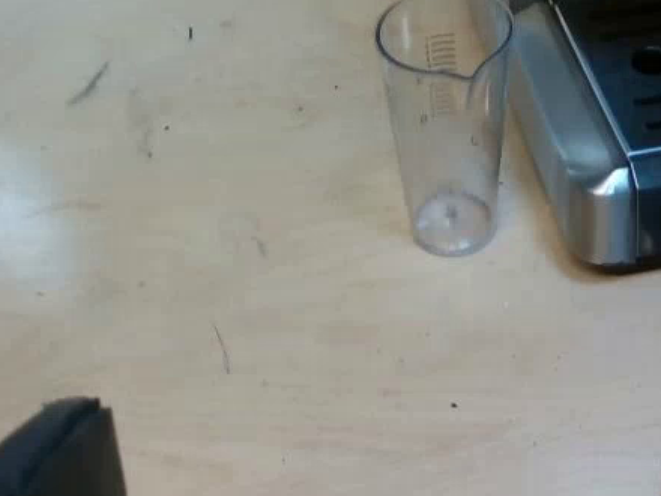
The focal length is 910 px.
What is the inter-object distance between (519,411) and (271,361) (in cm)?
10.7

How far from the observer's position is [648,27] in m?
0.417

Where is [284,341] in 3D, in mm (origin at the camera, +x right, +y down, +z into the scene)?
(-20, 41, 401)

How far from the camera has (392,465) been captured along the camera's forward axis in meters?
0.357

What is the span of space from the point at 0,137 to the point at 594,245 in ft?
1.068

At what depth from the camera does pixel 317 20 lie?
54.6cm

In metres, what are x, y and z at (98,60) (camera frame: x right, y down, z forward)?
(-0.136, -0.110, 0.545)

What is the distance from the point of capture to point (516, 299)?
399 mm

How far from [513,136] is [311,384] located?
17.2 centimetres

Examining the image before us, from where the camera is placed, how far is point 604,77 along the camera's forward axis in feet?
1.310

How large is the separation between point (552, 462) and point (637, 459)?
0.105 feet

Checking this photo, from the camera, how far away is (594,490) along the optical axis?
0.339 metres

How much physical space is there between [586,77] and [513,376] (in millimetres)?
137

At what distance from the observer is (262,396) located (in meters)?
0.385

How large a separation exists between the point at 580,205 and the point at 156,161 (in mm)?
226

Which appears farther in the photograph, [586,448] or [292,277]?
[292,277]

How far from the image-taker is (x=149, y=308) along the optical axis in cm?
42.2

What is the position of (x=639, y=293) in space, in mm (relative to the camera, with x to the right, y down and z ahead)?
(134, 20, 392)

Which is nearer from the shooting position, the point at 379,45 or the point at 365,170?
the point at 379,45

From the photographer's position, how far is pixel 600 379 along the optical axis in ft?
1.208

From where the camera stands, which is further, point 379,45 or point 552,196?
point 552,196
